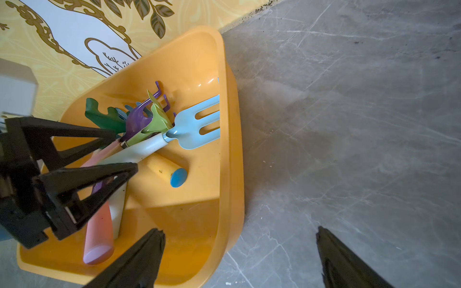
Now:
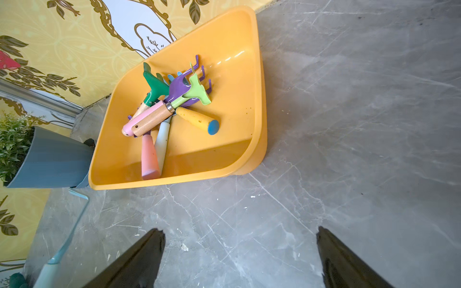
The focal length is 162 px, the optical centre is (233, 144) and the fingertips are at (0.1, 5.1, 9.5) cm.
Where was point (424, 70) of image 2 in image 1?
[448, 124]
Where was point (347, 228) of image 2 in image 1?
out of view
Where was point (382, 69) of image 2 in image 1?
[390, 116]
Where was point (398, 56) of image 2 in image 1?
[411, 100]
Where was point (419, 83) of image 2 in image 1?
[442, 142]
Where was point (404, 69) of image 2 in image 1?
[421, 119]
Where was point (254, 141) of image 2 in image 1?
[219, 240]
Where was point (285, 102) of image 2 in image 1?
[267, 149]
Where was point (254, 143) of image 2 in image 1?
[220, 244]
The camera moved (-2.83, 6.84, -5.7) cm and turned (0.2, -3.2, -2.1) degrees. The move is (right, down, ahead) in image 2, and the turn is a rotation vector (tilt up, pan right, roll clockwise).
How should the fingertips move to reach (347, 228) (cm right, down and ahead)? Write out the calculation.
Same point in image 1: out of view, so can't triangulate
Estimated depth ≈ 17.0 cm
Right of the camera ≈ 12.0 cm
Down from the camera ≈ 8.2 cm
From the fingertips = (right, down, depth) - fingertips = (12.0, 8.2, 17.0) - (0.1, 5.1, 9.5) = (11.9, 3.1, 7.5) cm
Between the fingers? no
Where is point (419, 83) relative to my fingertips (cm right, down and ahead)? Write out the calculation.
Same point in image 1: (442, 142)
Lens distortion: small
Corrected for the turn = (442, 142) rotated by (-0.2, 3.2, 2.1) degrees = (468, 151)
Parallax in y = 151 - 83 = 68 px
Pixels from centre = 151 - 144 = 7 px
Depth = (focal length × move down - pixels from centre × move ahead) / parallax = (162 × 6.84 - 7 × (-5.7)) / 68 = (1108.08 - (-39.9)) / 68 = 1147.98 / 68 = 16.9 cm
Right of the camera ≈ 19.5 cm
Down from the camera ≈ -6.0 cm
From the fingertips = (right, down, depth) - fingertips = (19.5, -6.0, 16.9) - (0.1, 5.1, 9.5) = (19.4, -11.1, 7.4) cm
Between the fingers? no
